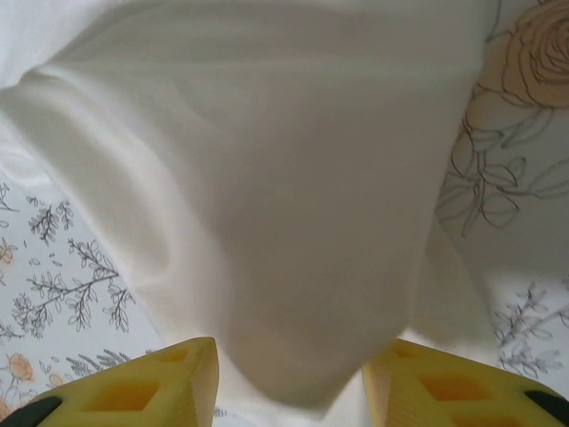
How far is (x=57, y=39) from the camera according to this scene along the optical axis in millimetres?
136

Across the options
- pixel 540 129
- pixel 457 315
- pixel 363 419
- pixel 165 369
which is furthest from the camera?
pixel 363 419

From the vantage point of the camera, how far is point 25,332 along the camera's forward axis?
7.68 inches

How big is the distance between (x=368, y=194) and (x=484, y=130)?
0.036 meters

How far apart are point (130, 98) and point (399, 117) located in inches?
3.57

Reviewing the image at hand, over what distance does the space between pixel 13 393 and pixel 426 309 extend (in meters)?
0.237

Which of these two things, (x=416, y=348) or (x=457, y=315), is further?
(x=457, y=315)

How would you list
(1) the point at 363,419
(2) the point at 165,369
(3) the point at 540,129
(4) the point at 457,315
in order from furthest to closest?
(1) the point at 363,419
(4) the point at 457,315
(3) the point at 540,129
(2) the point at 165,369

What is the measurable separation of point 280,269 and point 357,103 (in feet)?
0.192

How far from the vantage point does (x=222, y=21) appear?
11.3 centimetres

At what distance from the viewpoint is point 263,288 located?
0.129 m

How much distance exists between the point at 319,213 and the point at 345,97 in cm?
3.6

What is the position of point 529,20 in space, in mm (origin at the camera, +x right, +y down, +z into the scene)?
(60, -47, 89)

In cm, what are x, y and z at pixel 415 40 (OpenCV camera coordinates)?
(3.5, -4.6, 9.9)

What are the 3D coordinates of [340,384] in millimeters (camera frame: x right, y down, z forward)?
(18, 54, 116)

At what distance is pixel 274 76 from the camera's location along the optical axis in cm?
11.2

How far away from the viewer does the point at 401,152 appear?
0.107 meters

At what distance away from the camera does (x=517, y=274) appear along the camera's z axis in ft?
0.348

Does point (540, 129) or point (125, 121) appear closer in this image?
point (540, 129)

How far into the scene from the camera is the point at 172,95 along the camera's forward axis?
0.408ft

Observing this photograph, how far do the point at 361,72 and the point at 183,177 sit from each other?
68 millimetres

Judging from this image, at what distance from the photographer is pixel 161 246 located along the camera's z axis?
0.474ft

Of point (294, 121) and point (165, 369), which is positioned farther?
point (294, 121)
